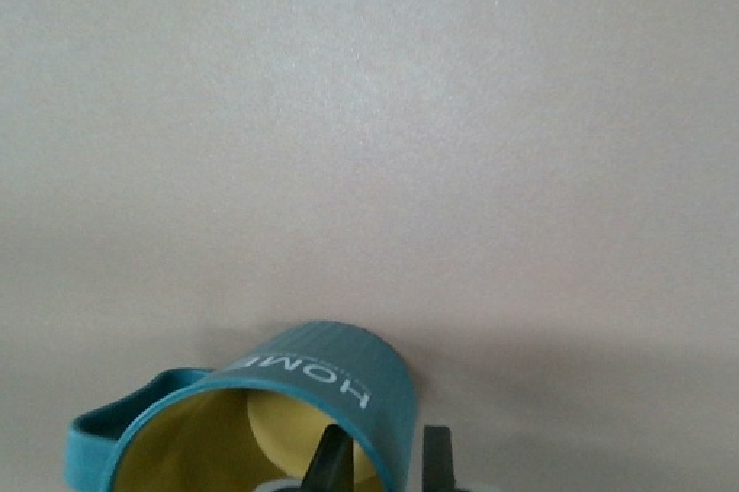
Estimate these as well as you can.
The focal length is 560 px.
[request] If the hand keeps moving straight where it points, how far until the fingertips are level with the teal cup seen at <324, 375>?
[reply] 0.7cm.
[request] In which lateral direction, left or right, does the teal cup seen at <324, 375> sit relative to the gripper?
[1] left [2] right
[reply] 1
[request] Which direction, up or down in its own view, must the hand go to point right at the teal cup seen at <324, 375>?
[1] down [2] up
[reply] 2
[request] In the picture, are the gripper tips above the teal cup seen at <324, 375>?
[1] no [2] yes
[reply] 1
